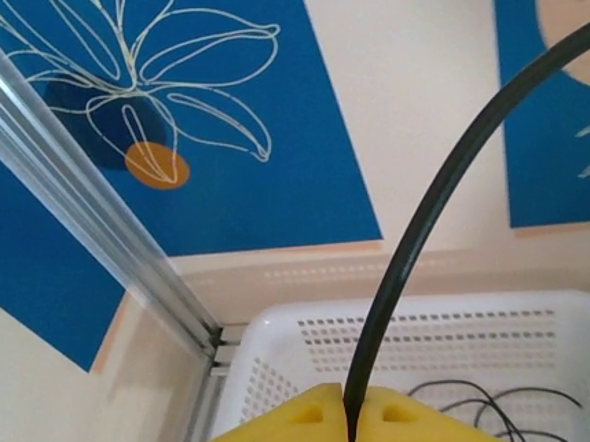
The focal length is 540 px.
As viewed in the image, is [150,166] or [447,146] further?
[150,166]

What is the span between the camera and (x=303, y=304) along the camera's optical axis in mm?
550

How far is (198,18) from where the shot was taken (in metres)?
0.393

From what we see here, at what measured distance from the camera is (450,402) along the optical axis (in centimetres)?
52.6

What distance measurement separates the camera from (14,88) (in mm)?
459

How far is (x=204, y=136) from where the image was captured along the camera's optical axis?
1.570 feet

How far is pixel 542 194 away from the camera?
1.503 feet

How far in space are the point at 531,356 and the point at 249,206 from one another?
31.1cm

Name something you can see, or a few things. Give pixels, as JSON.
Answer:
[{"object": "black cable", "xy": [455, 164]}]

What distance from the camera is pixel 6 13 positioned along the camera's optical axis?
418 millimetres

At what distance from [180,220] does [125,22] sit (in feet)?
0.728

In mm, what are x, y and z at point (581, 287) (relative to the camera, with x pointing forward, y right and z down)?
(543, 301, 70)

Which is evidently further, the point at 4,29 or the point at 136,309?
the point at 136,309

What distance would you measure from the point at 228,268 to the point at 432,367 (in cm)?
25.0

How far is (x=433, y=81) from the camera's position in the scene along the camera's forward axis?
0.395 metres

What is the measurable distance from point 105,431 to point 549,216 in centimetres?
48.7

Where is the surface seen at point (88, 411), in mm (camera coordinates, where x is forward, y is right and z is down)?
(548, -201, 186)

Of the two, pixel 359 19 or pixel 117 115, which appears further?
pixel 117 115
